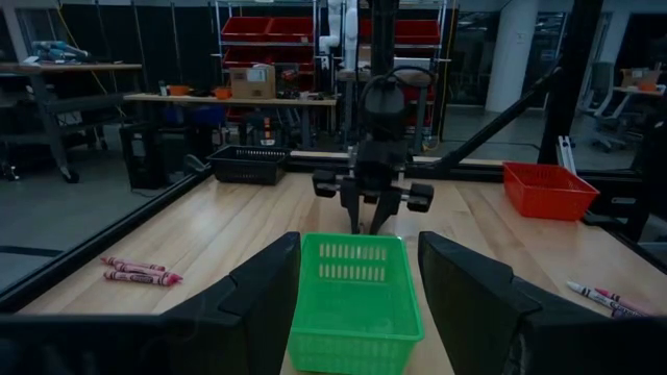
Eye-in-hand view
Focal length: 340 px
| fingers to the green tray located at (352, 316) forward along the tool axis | 18.2 cm |
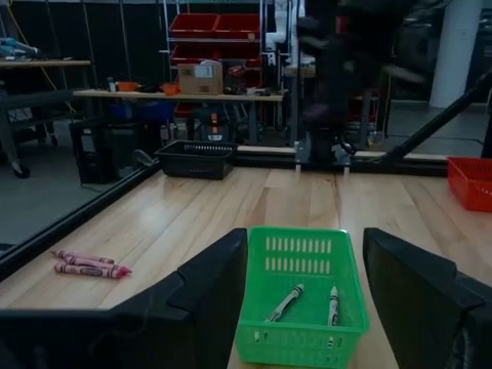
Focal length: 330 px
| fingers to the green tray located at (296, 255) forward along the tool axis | 23.1 cm |
